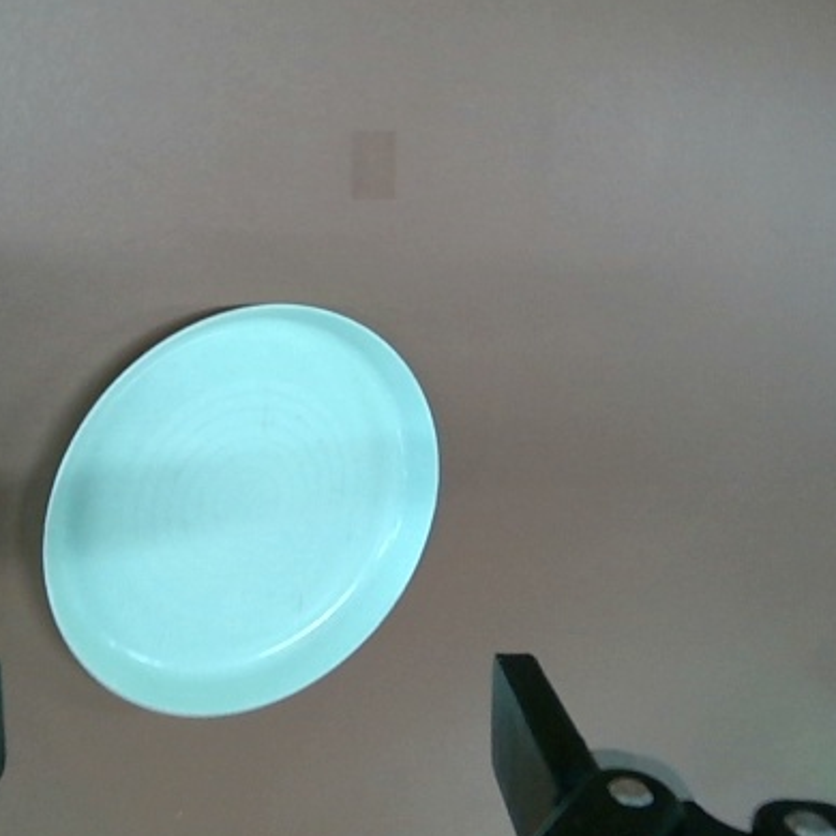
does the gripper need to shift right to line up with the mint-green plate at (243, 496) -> nope
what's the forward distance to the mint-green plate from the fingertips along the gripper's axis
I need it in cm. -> 19.6
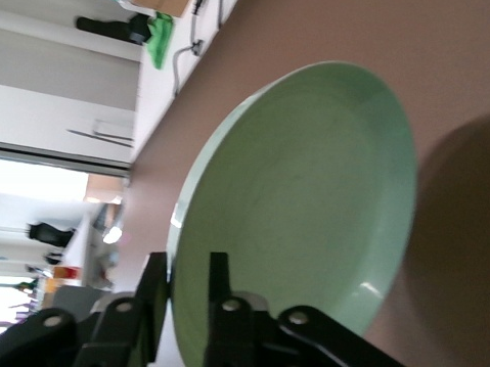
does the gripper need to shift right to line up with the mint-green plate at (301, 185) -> yep
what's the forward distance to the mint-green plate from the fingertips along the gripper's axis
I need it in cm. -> 3.8
